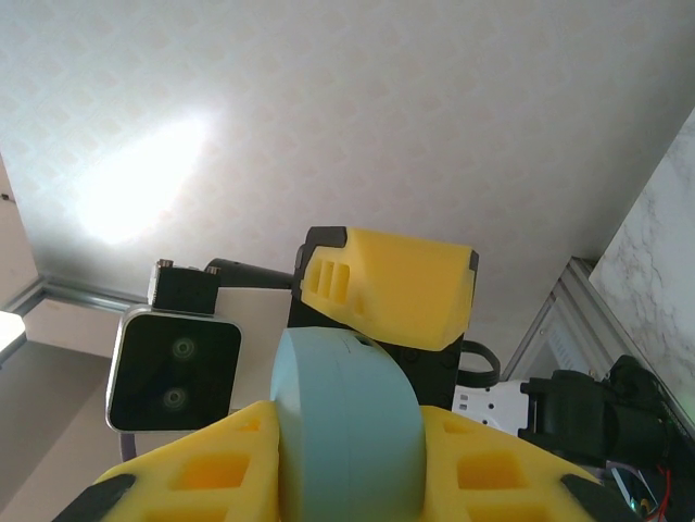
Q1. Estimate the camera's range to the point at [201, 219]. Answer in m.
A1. It's about 0.708 metres away.

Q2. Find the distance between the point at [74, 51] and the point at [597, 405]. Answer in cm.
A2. I'd say 77.5 centimetres.

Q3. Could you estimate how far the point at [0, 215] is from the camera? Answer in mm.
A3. Approximately 865 millimetres.

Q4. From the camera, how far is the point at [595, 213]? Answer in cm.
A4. Estimated at 65.7 centimetres.

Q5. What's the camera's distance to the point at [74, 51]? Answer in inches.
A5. Estimated at 23.1 inches.

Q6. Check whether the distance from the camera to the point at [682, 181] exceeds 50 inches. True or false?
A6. false

